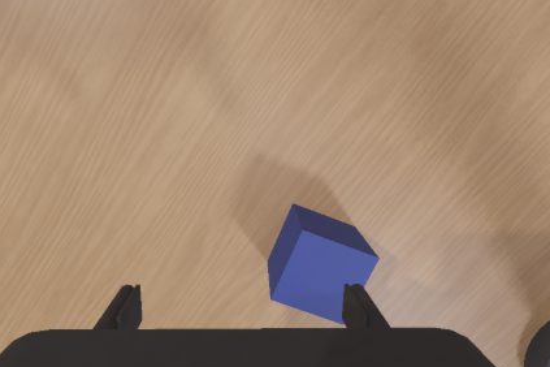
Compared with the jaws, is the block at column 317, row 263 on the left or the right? Right
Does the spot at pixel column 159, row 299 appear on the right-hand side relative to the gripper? No
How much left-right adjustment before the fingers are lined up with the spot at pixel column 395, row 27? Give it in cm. 8.9 cm right
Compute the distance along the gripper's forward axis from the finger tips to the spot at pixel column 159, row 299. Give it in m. 0.103 m
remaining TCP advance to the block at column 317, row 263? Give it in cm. 5.2 cm
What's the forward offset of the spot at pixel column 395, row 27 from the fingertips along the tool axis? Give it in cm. 9.0 cm
